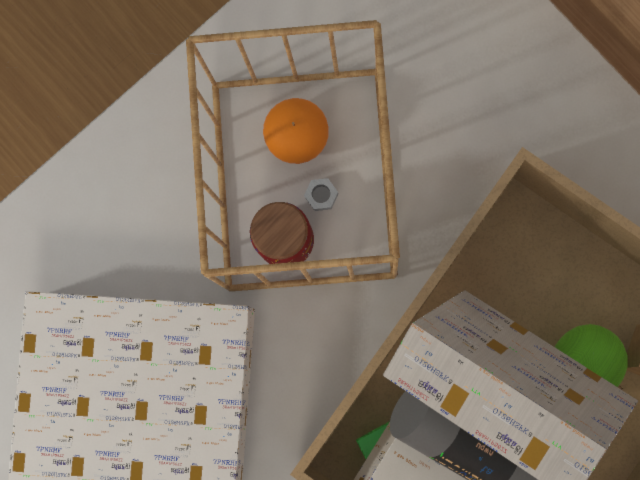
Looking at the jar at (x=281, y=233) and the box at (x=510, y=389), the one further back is the jar.
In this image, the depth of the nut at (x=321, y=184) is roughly one hundred forty-four centimetres.
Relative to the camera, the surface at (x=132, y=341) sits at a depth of one hundred thirty-eight centimetres.
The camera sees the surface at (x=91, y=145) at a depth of one hundred forty-seven centimetres.
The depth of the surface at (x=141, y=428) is one hundred thirty-seven centimetres.
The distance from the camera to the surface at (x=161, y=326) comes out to one hundred thirty-eight centimetres.
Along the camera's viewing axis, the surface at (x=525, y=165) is one hundred thirty-five centimetres out.
